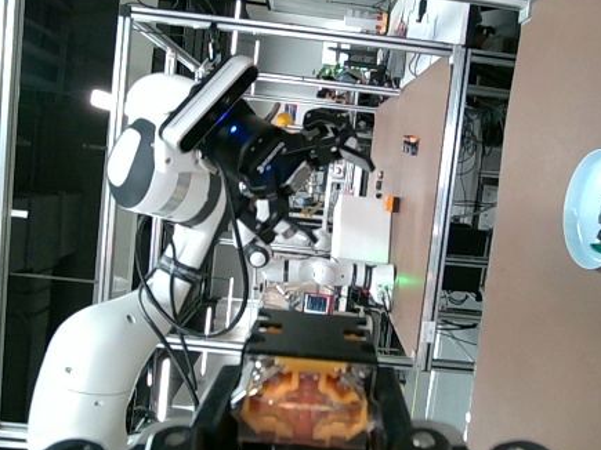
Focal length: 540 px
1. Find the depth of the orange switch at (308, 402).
5.2 inches.
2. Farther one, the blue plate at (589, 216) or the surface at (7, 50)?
The surface at (7, 50).
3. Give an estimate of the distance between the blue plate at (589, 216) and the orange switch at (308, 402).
32.4 inches.
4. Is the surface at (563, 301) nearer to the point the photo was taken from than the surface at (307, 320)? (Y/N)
N.
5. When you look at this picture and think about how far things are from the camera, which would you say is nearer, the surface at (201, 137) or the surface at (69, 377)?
The surface at (201, 137).
